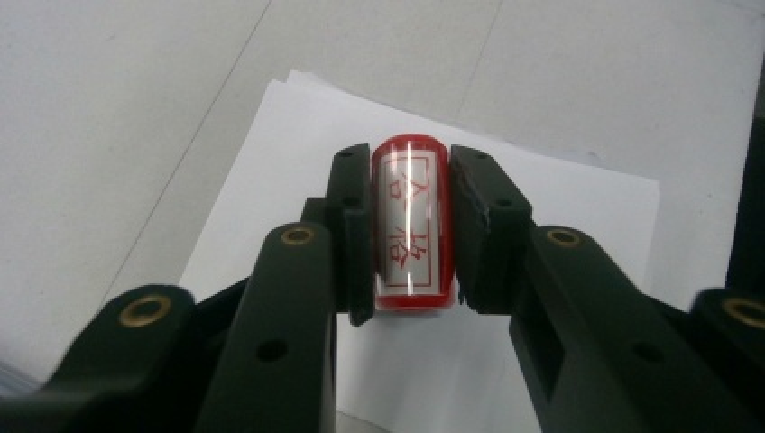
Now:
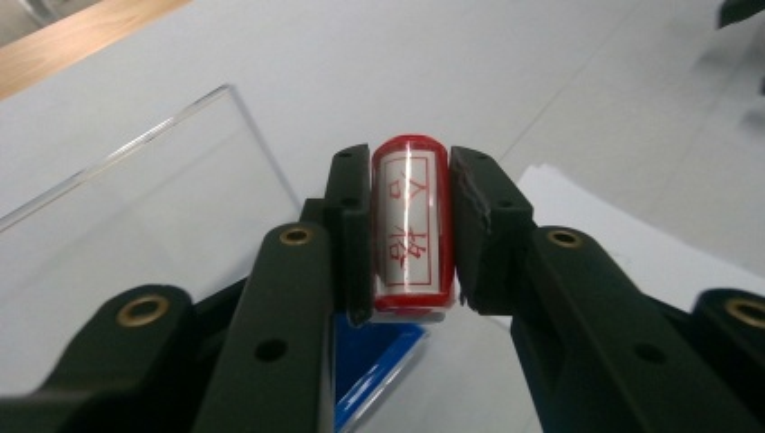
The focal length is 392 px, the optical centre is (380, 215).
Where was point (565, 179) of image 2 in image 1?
[326, 90]
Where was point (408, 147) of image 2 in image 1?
moved
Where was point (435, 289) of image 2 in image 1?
moved
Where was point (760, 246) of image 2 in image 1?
[613, 114]
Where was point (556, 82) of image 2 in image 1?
out of view
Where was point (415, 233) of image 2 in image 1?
moved
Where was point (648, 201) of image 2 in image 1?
[455, 88]
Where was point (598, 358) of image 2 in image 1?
on the gripper
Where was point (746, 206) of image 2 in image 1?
[592, 54]
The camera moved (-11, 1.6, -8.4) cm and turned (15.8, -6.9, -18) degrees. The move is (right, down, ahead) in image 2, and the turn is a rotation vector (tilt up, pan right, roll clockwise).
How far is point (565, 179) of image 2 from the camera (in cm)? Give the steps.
Same point in image 1: (326, 90)
Lens distortion: small
Without the rotation = (326, 90) rotated by (-15.8, 6.9, 18) degrees = (397, 198)
Shift in x = 397 - 565 = -168 px
Pixels from centre = 397 - 380 = 17 px
Depth = (focal length * move right - pixels from centre * move ahead) / shift = (392 * (-11) - 17 * (-8.4)) / (-168) = (-4312 - (-142.8)) / (-168) = -4169.2 / (-168) = 24.8 cm
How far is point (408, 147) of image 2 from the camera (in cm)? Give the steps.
Same point in image 1: it moved, so can't triangulate
Depth: about 10.8 cm
